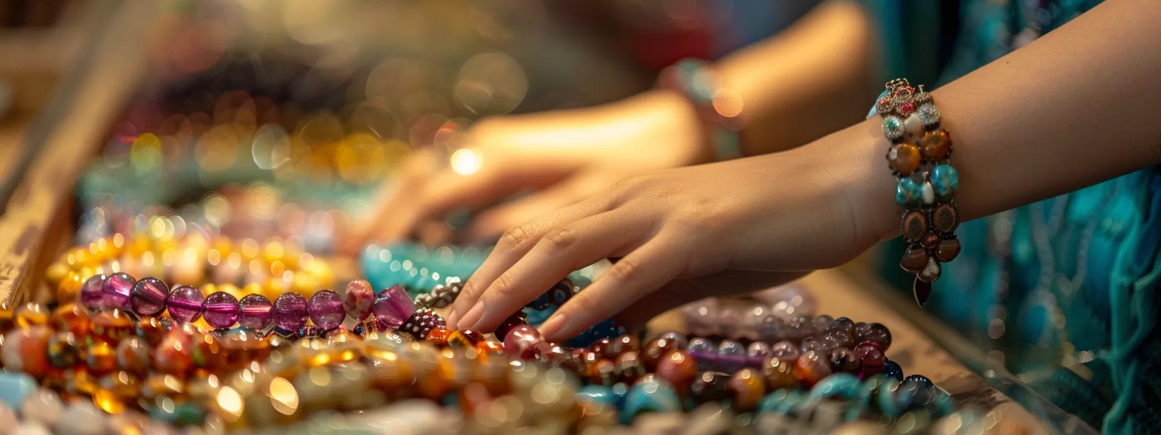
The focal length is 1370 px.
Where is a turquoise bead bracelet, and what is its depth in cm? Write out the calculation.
Location: (920, 181)
Edges: (904, 79), (924, 304)
Size in the image = √((924 − 904)² + (304 − 79)²) = 226 px
Real size ≈ 7.3 cm
Depth = focal length × real size / size in the image = 1370 × 7.3 / 226 = 44.3 cm
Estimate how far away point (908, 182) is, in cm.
44.0
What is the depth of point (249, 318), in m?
0.459
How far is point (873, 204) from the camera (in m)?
0.448
